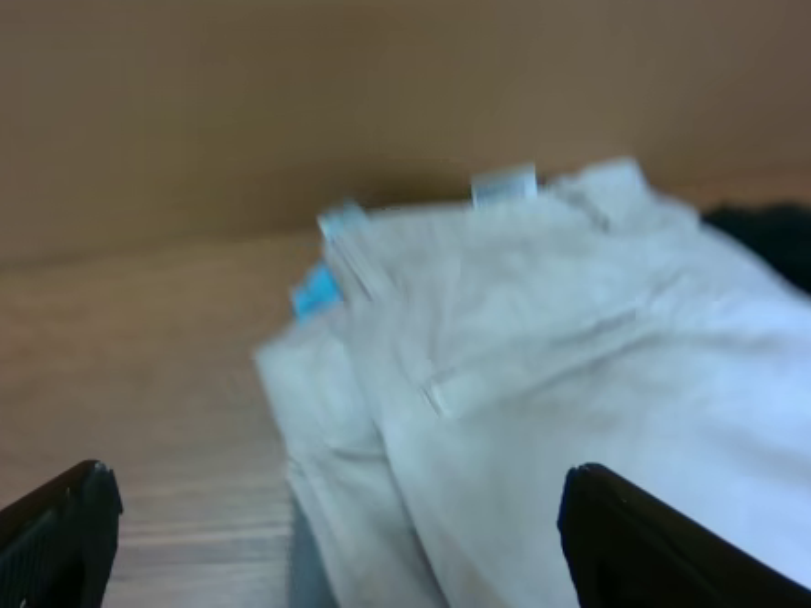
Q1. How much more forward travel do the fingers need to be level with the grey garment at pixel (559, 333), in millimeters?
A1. In the gripper's forward direction, the gap from the tips to the grey garment at pixel (559, 333) measures 146mm.

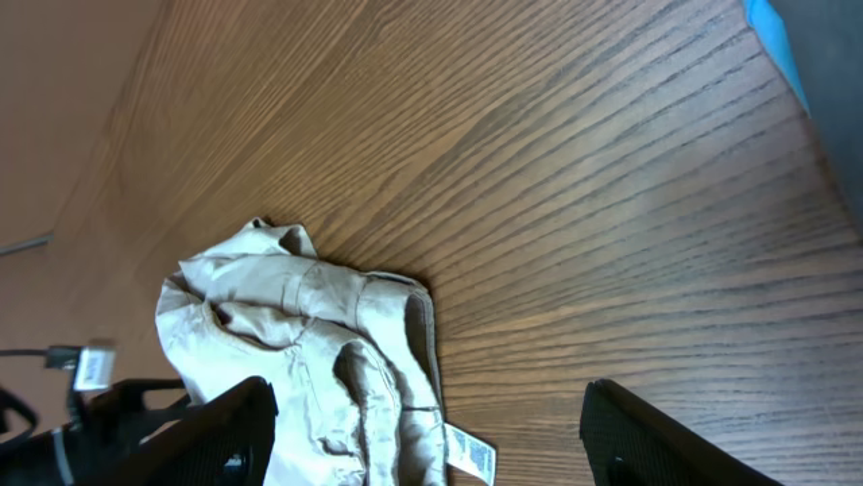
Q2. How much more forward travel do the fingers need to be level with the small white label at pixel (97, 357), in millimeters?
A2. In the gripper's forward direction, the gap from the tips to the small white label at pixel (97, 357) measures 242mm.

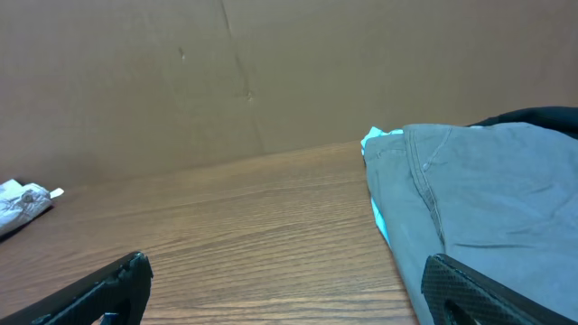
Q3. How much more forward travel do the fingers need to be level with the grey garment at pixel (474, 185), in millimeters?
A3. In the gripper's forward direction, the gap from the tips to the grey garment at pixel (474, 185) measures 213mm.

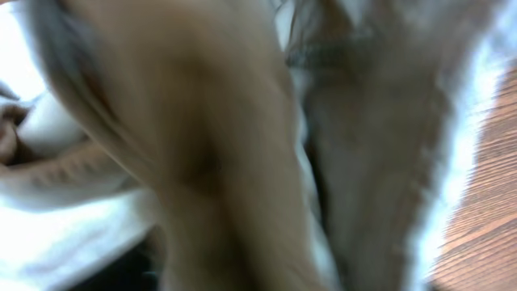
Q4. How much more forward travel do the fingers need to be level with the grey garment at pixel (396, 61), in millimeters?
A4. In the gripper's forward direction, the gap from the tips to the grey garment at pixel (396, 61) measures 118mm.

